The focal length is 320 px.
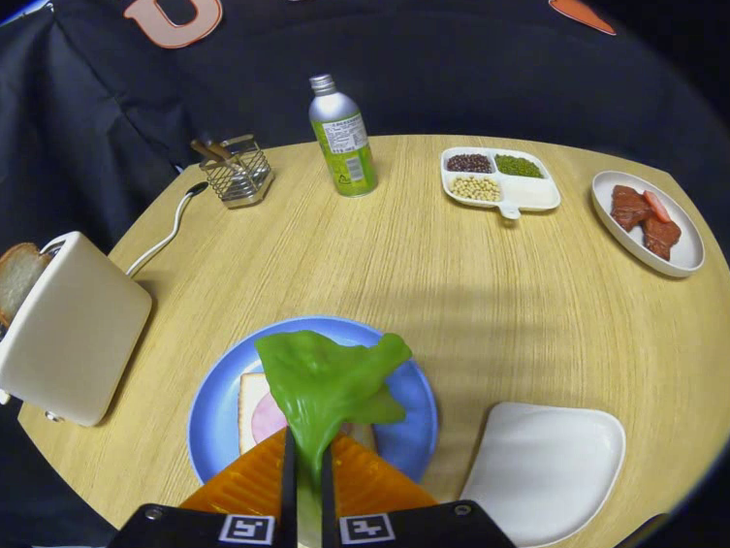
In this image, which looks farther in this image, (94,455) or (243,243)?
(243,243)

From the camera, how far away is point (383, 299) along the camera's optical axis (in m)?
0.310

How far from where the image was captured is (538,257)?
307 mm

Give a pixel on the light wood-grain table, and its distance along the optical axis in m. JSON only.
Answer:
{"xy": [485, 309], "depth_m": 0.280}

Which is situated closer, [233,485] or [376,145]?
[233,485]

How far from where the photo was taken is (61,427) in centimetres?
24.0

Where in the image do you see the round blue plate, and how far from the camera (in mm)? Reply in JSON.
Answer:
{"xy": [207, 412], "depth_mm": 228}

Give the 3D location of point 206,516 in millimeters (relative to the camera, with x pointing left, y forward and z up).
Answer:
(37, 50, -71)

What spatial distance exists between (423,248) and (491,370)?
16.6cm

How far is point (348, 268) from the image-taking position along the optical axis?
13.71 inches

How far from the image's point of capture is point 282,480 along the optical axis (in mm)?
84

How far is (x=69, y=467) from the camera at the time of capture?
195mm

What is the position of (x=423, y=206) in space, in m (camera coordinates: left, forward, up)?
(-0.076, 0.396, 0.100)

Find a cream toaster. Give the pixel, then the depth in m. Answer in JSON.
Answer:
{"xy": [69, 328], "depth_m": 0.216}

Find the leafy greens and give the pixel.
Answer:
(329,389)

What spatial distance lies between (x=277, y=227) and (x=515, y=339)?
336mm

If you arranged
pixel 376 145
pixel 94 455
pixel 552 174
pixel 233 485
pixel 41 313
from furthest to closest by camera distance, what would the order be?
pixel 376 145, pixel 552 174, pixel 94 455, pixel 41 313, pixel 233 485

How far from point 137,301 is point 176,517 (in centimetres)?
36.9

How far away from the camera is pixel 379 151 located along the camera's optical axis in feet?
1.728

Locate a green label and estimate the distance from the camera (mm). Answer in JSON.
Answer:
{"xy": [341, 138], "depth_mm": 352}

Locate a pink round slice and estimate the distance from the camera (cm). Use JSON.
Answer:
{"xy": [267, 418], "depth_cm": 20.5}

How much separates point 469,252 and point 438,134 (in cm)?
40.9

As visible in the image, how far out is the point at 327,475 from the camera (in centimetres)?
9.1
